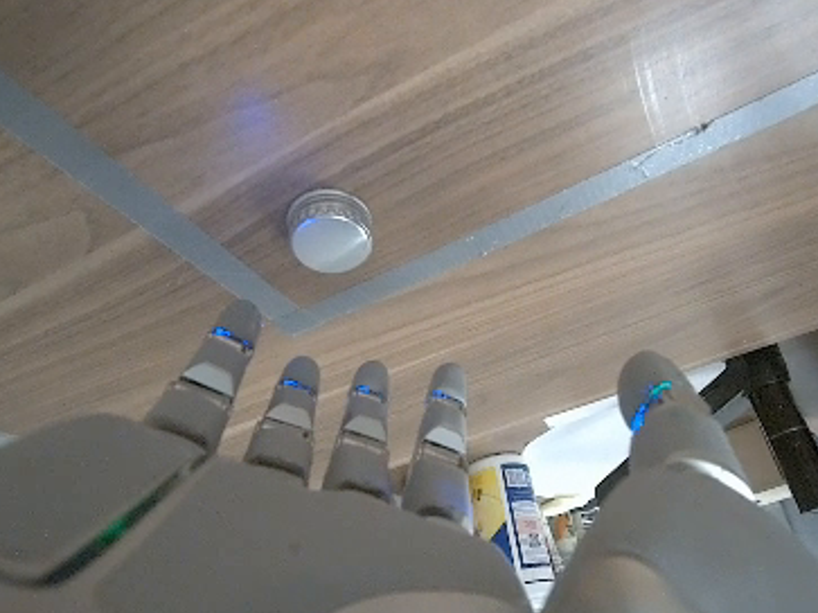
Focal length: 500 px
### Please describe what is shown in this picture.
A grey robotic hand with small glowing lights on its fingers is extended over a wood-grain surface marked with strips of grey tape, near a round silver metallic object.

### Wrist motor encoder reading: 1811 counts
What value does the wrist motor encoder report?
The wrist motor encoder reports 1811 counts.

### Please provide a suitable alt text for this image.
Robotic hand beside a round silver object on a wood-grain surface with grey tape.

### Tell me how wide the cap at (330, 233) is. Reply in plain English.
I'd put it at 0.037 meters.

